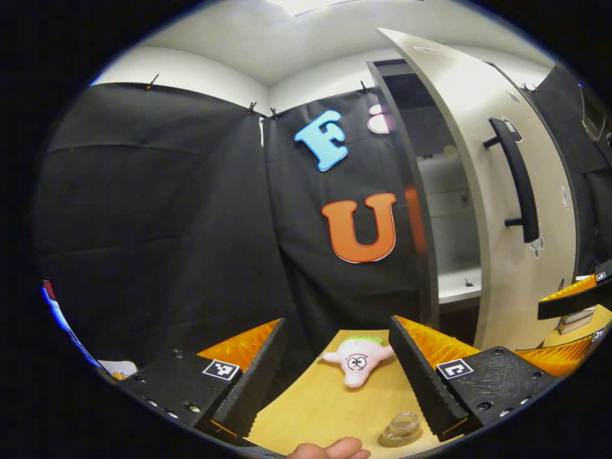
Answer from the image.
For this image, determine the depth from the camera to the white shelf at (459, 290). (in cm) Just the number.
29.0
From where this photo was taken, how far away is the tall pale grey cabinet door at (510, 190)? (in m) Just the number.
0.216
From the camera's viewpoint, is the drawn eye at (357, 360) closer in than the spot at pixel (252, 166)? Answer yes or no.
Yes.
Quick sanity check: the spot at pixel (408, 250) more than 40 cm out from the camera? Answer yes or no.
Yes.
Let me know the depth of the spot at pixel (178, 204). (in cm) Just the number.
66.8
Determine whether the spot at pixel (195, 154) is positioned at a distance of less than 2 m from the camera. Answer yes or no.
Yes.
